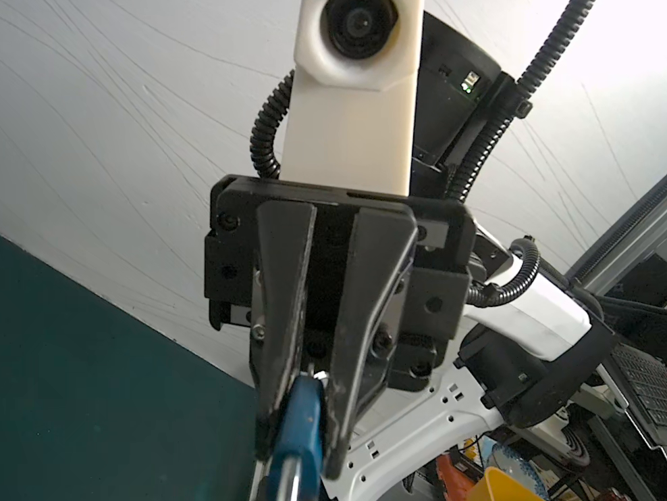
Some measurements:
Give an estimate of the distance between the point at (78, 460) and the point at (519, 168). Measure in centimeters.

About 68.5 cm

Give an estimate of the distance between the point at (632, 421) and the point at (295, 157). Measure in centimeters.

About 67.5 cm

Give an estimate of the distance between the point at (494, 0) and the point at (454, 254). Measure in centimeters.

About 54.9 cm

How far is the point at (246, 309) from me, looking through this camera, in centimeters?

About 19.9 cm

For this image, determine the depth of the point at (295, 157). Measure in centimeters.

About 17.8 cm

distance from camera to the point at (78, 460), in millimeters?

About 489 mm

